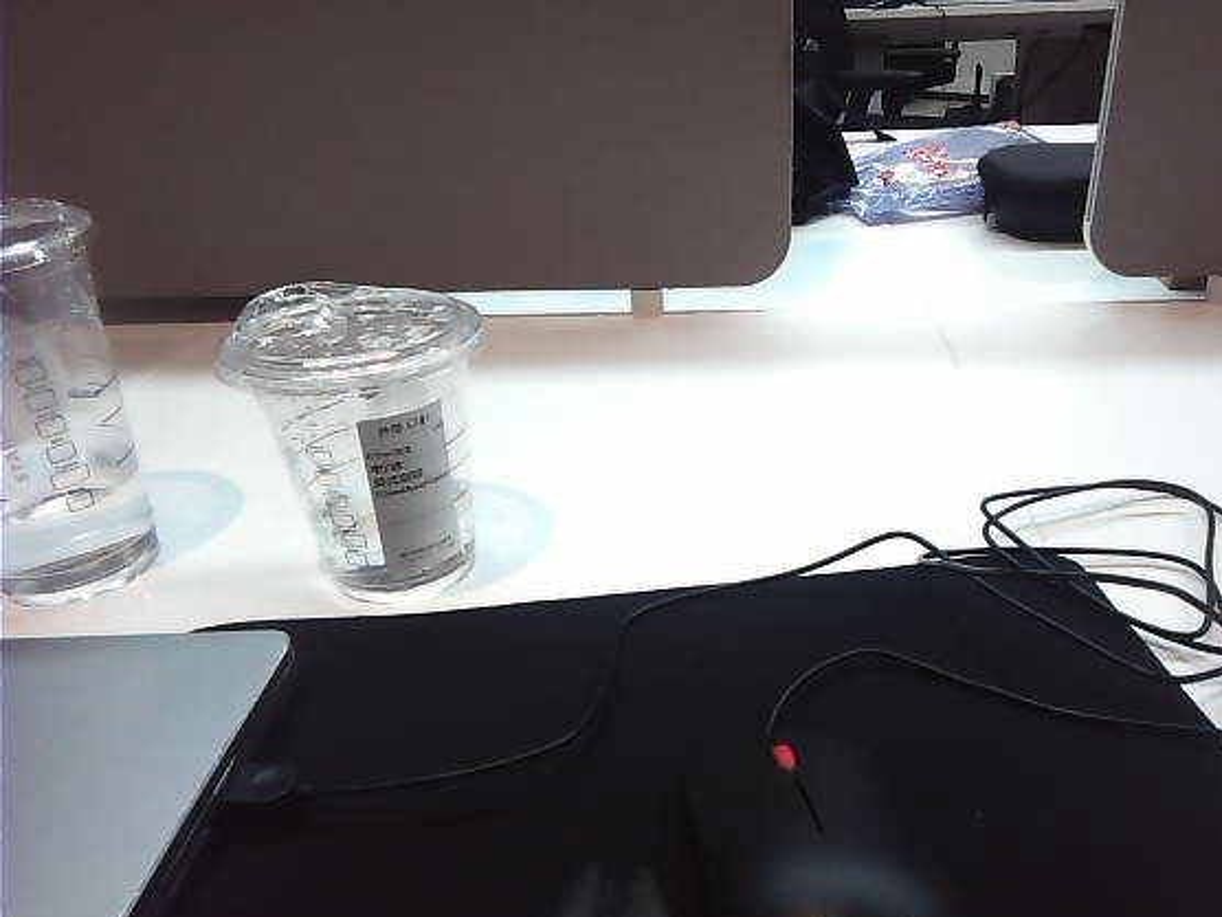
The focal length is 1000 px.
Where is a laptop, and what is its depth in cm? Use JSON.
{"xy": [124, 731], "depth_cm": 30.7}
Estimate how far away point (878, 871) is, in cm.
24.1
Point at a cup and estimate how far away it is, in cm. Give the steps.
Pixel: (80, 533)
Opposite edges: (79, 210), (79, 599)
Apparent span = 599 - 210 = 389 px
True span ≈ 15.4 cm
Distance from the camera = focal length × true span / apparent span = 1000 × 15.4 / 389 = 39.6 cm
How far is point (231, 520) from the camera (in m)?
0.469
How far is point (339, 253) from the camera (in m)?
0.689
